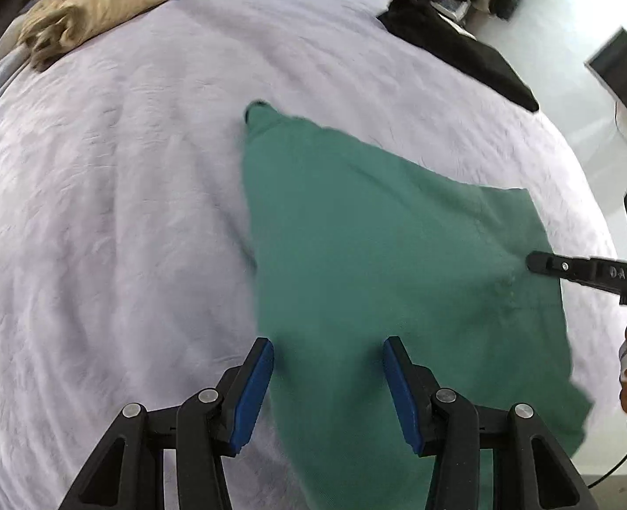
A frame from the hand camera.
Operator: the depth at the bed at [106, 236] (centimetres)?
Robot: Approximately 18 centimetres
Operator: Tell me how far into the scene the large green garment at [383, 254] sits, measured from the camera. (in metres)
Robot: Approximately 0.16 metres
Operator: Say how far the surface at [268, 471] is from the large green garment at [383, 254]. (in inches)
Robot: Approximately 6 inches
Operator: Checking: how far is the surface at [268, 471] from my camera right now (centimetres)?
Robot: Approximately 14 centimetres
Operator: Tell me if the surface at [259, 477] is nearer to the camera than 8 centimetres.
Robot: No
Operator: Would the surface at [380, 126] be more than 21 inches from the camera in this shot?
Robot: No
